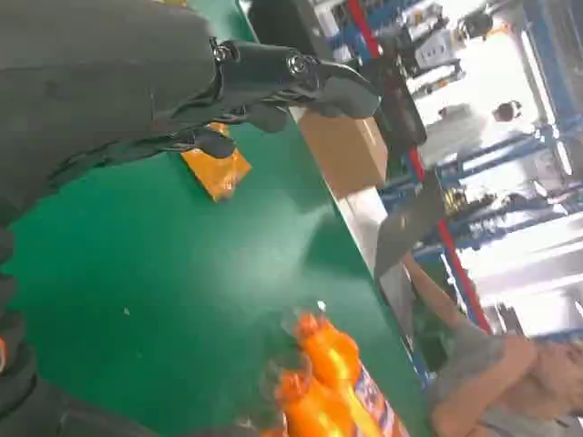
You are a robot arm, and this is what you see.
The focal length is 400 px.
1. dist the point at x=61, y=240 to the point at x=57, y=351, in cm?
8.0 centimeters.
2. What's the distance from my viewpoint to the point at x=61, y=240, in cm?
28.4 centimeters.
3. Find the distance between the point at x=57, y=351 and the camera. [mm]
250 millimeters.
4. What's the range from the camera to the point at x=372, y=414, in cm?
51.9 centimeters.
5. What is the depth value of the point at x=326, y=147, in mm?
910 millimeters.
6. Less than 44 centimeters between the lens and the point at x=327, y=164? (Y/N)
N.
